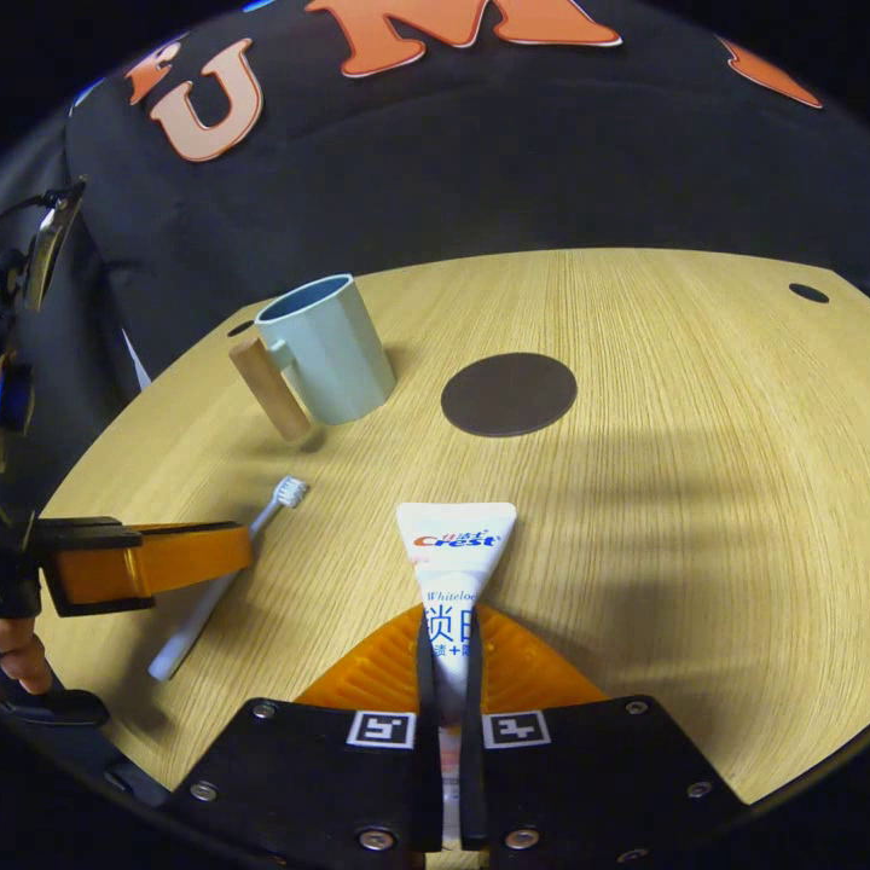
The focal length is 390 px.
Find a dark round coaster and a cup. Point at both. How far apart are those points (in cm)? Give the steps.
Dark round coaster: at (508, 394), depth ≈ 25.8 cm
Cup: at (320, 346), depth ≈ 23.7 cm
Gap in the image plane ≈ 12.9 cm
Depth gap = 25.8 − 23.7 = 2.1 cm
Total distance = √(gap in the image plane² + depth gap²) = √(12.9² + 2.1²) = 13.1 cm
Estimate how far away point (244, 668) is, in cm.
14.6
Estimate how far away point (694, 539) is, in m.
0.15
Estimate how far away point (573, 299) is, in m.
0.35
